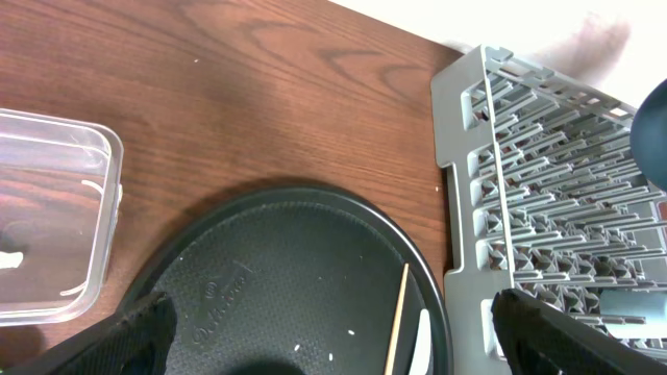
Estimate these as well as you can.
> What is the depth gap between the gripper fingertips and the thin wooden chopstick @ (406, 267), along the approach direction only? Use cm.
26.8 centimeters from the fingertips.
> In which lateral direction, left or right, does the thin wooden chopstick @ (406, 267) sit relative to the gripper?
Should be right.
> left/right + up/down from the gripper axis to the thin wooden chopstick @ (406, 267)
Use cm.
You'd move 8.9 centimeters right and 20.5 centimeters down.
